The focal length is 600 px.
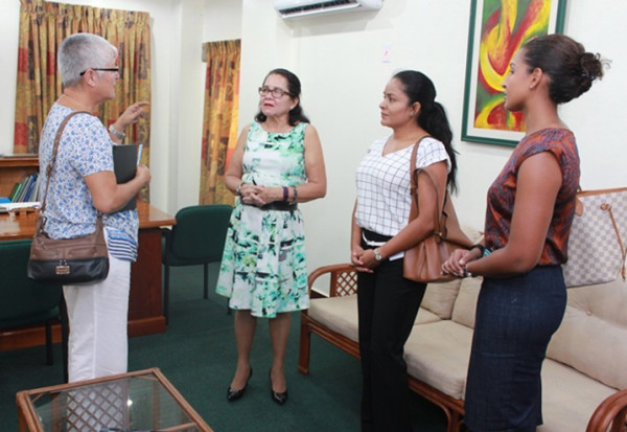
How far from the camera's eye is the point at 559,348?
244 centimetres

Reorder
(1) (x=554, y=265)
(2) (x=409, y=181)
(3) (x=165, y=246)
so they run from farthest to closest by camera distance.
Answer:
1. (3) (x=165, y=246)
2. (2) (x=409, y=181)
3. (1) (x=554, y=265)

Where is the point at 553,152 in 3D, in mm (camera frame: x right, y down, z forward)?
(578, -154, 1440)

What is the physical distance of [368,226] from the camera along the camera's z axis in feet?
7.47

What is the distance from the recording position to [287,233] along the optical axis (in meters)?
2.64

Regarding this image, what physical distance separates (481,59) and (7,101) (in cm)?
416

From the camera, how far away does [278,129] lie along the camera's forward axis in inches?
104

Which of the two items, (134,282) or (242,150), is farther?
(134,282)

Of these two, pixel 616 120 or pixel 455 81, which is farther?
pixel 455 81

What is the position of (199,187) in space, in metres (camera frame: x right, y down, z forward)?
(-1.22, -0.30, 6.35)

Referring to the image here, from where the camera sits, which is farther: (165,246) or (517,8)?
(165,246)

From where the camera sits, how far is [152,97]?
19.8 ft

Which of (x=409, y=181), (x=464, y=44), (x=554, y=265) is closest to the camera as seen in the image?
(x=554, y=265)

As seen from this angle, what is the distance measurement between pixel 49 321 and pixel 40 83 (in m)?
3.04

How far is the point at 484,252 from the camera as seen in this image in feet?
5.81

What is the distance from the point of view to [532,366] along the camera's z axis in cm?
160

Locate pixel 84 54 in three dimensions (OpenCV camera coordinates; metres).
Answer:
(-0.75, -0.53, 1.96)

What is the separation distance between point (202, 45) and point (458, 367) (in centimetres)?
465

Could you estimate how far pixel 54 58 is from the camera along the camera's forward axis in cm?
533

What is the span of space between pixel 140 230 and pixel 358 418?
172 cm

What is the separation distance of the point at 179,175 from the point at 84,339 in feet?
14.0

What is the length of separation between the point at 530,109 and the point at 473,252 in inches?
18.9

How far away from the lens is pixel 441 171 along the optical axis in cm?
213
